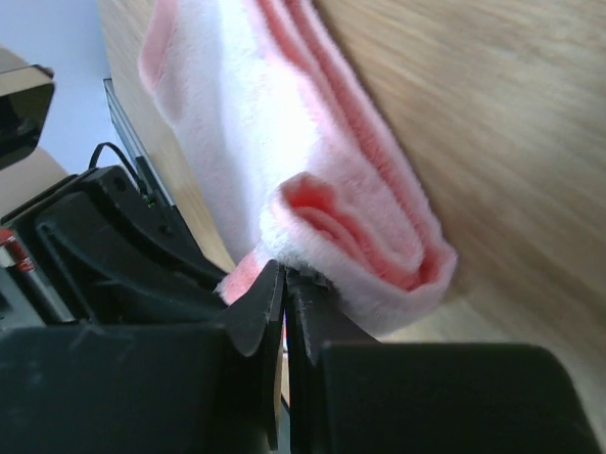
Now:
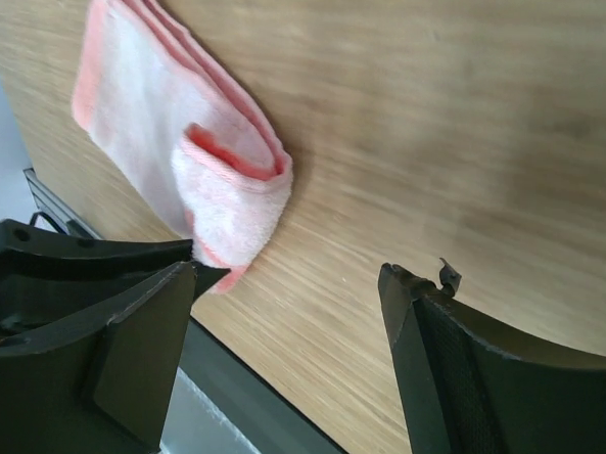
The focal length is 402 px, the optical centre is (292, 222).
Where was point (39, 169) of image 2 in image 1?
[117, 84]
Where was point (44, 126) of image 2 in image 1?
[126, 48]
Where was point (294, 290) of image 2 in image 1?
hidden
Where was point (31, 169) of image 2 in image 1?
[110, 80]
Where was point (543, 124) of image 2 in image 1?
out of view
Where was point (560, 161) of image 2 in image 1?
out of view
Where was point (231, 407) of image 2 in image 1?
hidden
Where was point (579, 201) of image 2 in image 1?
out of view
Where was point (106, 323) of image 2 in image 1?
on the gripper
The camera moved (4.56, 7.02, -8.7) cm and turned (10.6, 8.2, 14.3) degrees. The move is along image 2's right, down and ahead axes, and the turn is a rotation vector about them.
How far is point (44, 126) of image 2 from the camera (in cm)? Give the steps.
Same point in image 1: (126, 48)
Lens distortion: small
Without the rotation = (126, 48) rotated by (-10.6, -8.2, -14.3) degrees = (35, 174)
Disparity in y = 174 - 126 = 48 px
Pixels from centre = 174 - 222 = -48 px
Depth = (focal length · move down - pixels from centre · move ahead) / disparity = (402 · 7.02 - (-48) · (-8.7)) / 48 = (2822.04 - 417.6) / 48 = 2404.44 / 48 = 50.1 cm
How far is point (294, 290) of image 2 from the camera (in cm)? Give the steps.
Same point in image 1: hidden, so can't triangulate
Depth ≈ 24.5 cm
